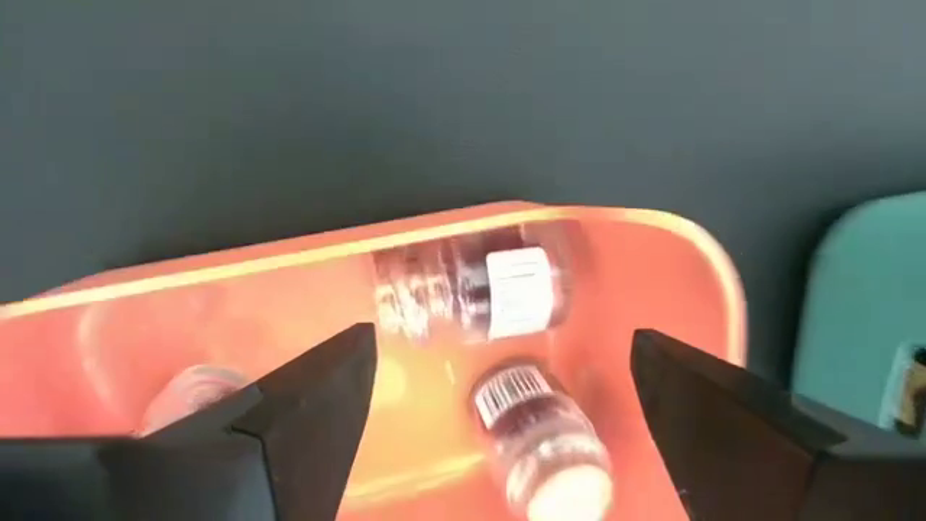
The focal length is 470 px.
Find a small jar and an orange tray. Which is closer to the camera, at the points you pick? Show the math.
Small jar: at (547, 453), depth ~ 13.4 cm
Orange tray: at (233, 308), depth ~ 15.7 cm
Comparison: 13.4 < 15.7
Closer: small jar
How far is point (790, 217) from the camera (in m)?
0.20
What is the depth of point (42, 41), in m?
0.13
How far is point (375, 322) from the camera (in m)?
0.17
